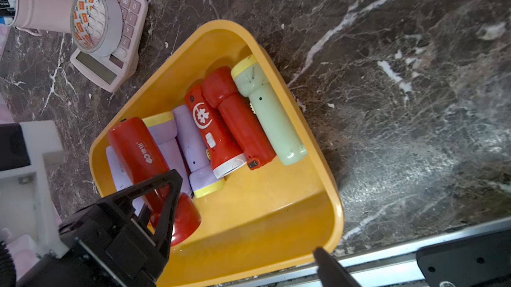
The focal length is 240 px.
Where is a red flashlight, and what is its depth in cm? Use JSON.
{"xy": [218, 86], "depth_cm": 30.5}
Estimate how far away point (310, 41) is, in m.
0.289
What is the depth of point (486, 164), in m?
0.227
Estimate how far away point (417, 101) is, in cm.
24.9
